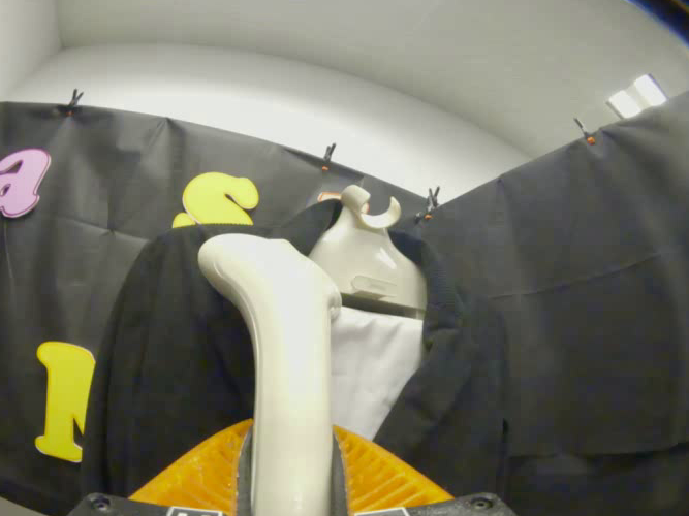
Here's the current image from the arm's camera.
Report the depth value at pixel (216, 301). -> Roughly 221 mm.
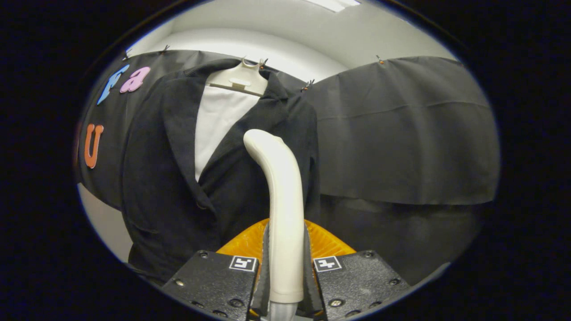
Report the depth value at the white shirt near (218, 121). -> Roughly 211 mm.
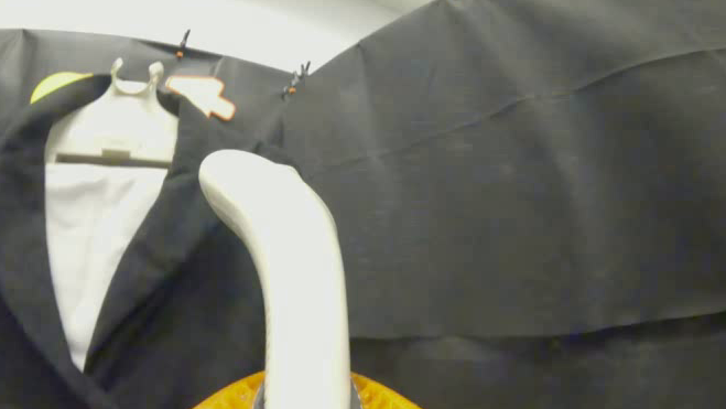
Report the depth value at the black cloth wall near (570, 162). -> Roughly 425 mm.
